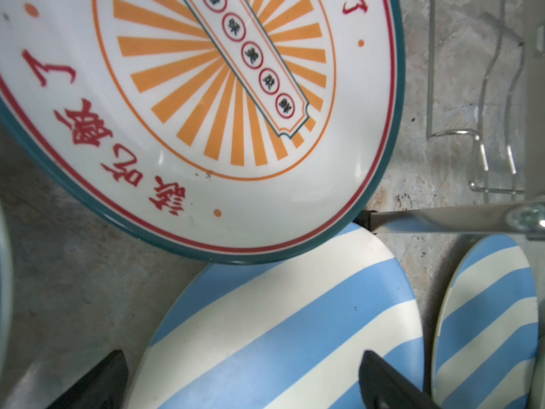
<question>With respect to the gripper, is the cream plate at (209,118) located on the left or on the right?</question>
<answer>Left.</answer>
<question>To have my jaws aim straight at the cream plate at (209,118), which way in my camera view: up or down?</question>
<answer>Up.</answer>
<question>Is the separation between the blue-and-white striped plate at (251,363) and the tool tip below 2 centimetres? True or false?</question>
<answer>False.</answer>
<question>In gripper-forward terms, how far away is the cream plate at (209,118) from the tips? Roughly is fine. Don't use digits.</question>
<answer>Six centimetres.</answer>
